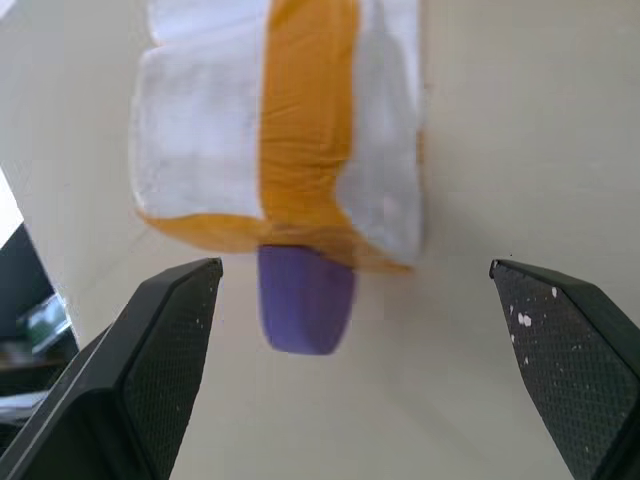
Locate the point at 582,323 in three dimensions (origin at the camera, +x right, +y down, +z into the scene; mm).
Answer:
(45, 14, 68)

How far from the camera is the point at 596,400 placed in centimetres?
6.4

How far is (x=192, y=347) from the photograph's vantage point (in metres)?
0.081

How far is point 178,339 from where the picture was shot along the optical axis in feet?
0.243

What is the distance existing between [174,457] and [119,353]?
0.025m

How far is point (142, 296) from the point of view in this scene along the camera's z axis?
73mm

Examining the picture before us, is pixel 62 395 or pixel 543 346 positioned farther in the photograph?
pixel 543 346

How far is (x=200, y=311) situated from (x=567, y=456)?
0.253ft

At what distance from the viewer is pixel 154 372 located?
6.5 cm

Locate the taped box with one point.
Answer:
[299,121]

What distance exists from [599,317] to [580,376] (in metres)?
0.011

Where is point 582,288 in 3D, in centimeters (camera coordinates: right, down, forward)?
(5.0, 0.9, 7.4)

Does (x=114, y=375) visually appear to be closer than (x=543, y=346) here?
Yes

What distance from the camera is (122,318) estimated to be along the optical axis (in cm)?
6.8

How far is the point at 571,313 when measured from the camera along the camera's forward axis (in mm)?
71

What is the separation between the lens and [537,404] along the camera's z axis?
8.2 cm

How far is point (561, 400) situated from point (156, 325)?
7.5 cm
